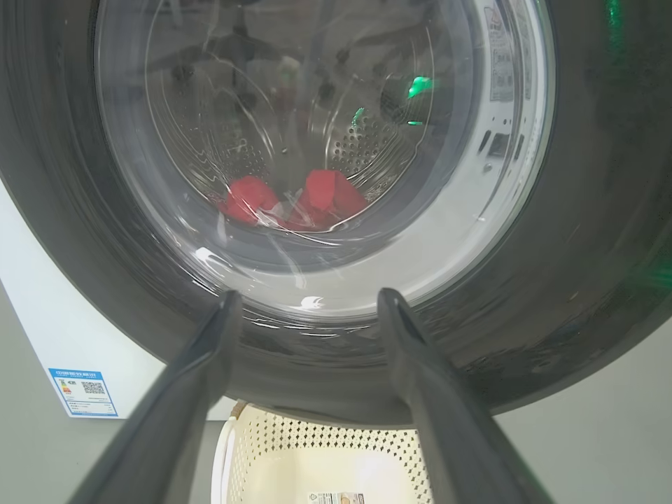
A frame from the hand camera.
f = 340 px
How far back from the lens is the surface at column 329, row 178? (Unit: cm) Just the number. 41.4
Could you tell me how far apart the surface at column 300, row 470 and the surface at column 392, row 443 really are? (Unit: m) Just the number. 0.147
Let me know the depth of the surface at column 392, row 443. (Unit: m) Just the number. 0.519
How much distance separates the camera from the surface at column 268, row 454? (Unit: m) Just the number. 0.491
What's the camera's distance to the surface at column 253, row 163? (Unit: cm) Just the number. 39.2
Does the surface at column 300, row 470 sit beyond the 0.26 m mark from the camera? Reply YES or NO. YES
